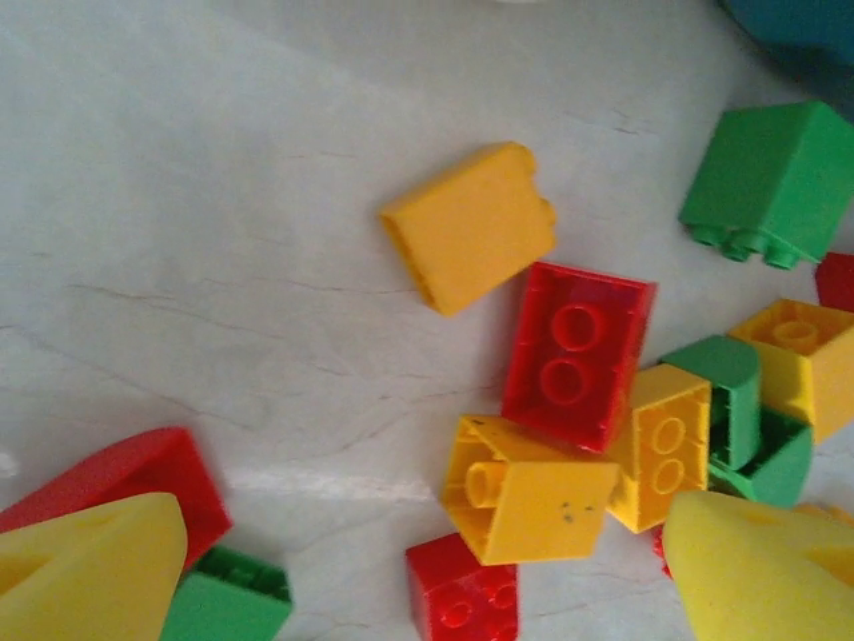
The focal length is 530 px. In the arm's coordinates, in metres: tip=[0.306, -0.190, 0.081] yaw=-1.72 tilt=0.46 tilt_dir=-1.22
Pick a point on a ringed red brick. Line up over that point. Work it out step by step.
Ringed red brick: pixel (577, 354)
Going straight down, the gripper lands at: (333, 399)
Error right in the image ≈ 0.064 m
Error up in the image ≈ 0.012 m
Image right, in the arm's axes = (cos(yaw), sin(yaw)) = (cos(-1.72), sin(-1.72)) = (-0.149, -0.989)
Image up, in the arm's axes = (-sin(yaw), cos(yaw)) = (0.989, -0.149)
Move = error right · image right + error up · image up = 0.064 · (-0.149, -0.989) + 0.012 · (0.989, -0.149) = (0.002, -0.065) m
New position = tip + move = (0.306, -0.190) + (0.002, -0.065) = (0.308, -0.255) m
Distance to move = √(0.002² + (-0.065)²) = 0.065 m
Lined up before moving (within 0.02 m)? 0.065 ≥ 0.02, so no
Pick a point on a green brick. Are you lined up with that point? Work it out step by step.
Green brick: pixel (767, 180)
Going straight down, the gripper lands at: (333, 399)
Error right in the image ≈ 0.124 m
Error up in the image ≈ 0.059 m
Image right, in the arm's axes = (cos(yaw), sin(yaw)) = (cos(-1.72), sin(-1.72)) = (-0.149, -0.989)
Image up, in the arm's axes = (-sin(yaw), cos(yaw)) = (0.989, -0.149)
Move = error right · image right + error up · image up = 0.124 · (-0.149, -0.989) + 0.059 · (0.989, -0.149) = (0.040, -0.131) m
New position = tip + move = (0.306, -0.190) + (0.040, -0.131) = (0.346, -0.321) m
Distance to move = √(0.040² + (-0.131)²) = 0.137 m
Lined up (within 0.02 m)? 0.137 ≥ 0.02, so no
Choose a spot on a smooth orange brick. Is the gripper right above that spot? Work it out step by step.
Smooth orange brick: pixel (467, 223)
Going straight down, the gripper lands at: (333, 399)
Error right in the image ≈ 0.032 m
Error up in the image ≈ 0.048 m
Image right, in the arm's axes = (cos(yaw), sin(yaw)) = (cos(-1.72), sin(-1.72)) = (-0.149, -0.989)
Image up, in the arm's axes = (-sin(yaw), cos(yaw)) = (0.989, -0.149)
Move = error right · image right + error up · image up = 0.032 · (-0.149, -0.989) + 0.048 · (0.989, -0.149) = (0.043, -0.039) m
New position = tip + move = (0.306, -0.190) + (0.043, -0.039) = (0.349, -0.229) m
Distance to move = √(0.043² + (-0.039)²) = 0.058 m
Lined up (within 0.02 m)? 0.058 ≥ 0.02, so no
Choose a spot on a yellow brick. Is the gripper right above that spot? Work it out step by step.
Yellow brick: pixel (534, 501)
Going straight down, the gripper lands at: (333, 399)
Error right in the image ≈ 0.046 m
Error up in the image ≈ -0.026 m
Image right, in the arm's axes = (cos(yaw), sin(yaw)) = (cos(-1.72), sin(-1.72)) = (-0.149, -0.989)
Image up, in the arm's axes = (-sin(yaw), cos(yaw)) = (0.989, -0.149)
Move = error right · image right + error up · image up = 0.046 · (-0.149, -0.989) + (-0.026) · (0.989, -0.149) = (-0.033, -0.042) m
New position = tip + move = (0.306, -0.190) + (-0.033, -0.042) = (0.273, -0.232) m
Distance to move = √((-0.033)² + (-0.042)²) = 0.053 m
Lined up (within 0.02 m)? 0.053 ≥ 0.02, so no
